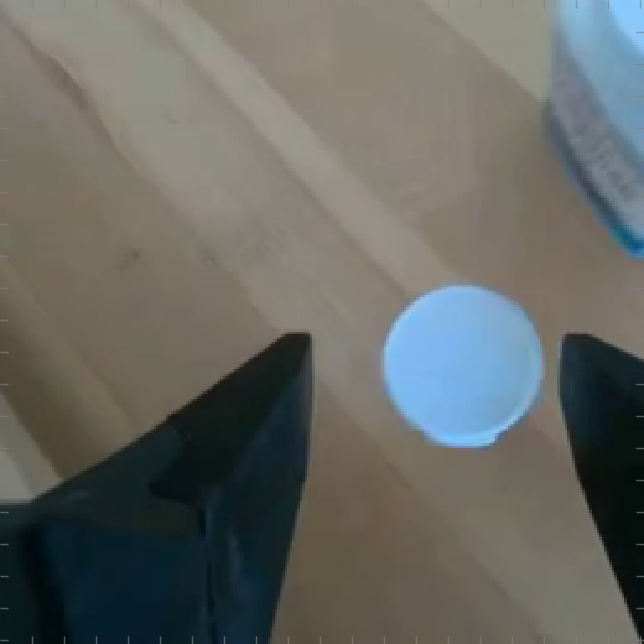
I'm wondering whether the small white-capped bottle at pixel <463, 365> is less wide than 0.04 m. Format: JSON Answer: {"value": true}
